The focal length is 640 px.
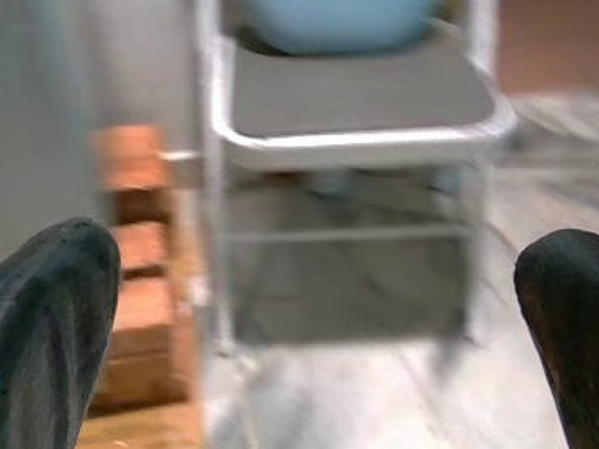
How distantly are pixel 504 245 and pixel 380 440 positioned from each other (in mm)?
502

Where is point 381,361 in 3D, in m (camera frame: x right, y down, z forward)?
(0.130, 0.218, 1.016)

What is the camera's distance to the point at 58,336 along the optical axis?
76mm

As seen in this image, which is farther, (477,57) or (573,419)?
(477,57)

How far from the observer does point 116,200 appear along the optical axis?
105.0cm

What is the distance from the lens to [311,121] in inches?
32.23

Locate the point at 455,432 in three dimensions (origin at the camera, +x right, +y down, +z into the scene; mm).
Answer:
(225, 301, 927)

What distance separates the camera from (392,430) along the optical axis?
3.037ft

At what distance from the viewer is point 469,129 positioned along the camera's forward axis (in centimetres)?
80.6

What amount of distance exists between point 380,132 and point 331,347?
39.5 cm

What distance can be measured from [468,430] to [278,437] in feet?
0.905

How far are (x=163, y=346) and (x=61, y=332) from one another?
2.712 feet

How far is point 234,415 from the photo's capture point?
0.938 m

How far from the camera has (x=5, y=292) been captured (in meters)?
0.070

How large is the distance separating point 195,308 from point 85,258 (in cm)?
103.2

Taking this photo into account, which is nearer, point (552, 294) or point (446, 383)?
point (552, 294)

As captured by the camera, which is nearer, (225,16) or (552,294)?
(552,294)

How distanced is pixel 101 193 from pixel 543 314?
78.1cm

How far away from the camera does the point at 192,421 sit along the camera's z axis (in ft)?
3.039

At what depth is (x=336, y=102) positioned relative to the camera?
84.9 centimetres

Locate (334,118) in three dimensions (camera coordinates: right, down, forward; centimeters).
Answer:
(4.5, -13.9, 82.3)
